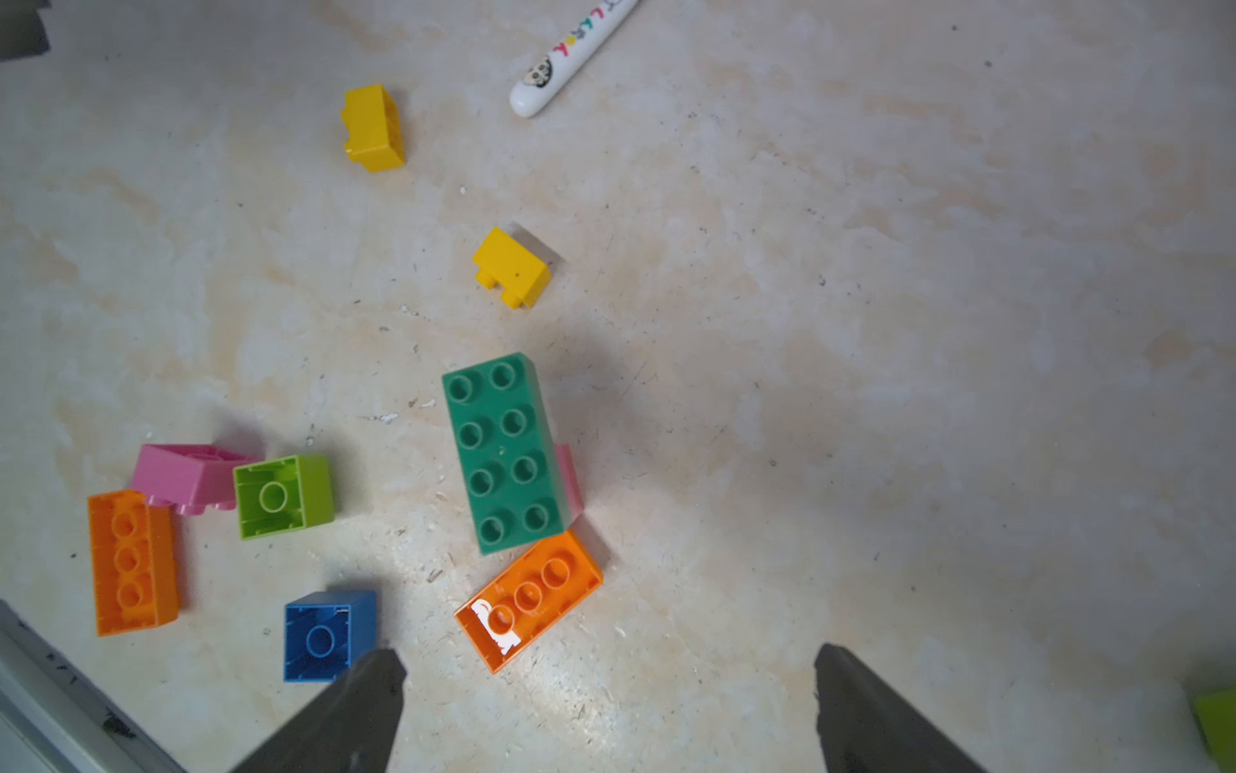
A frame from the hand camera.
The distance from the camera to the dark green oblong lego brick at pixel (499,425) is 6 inches.
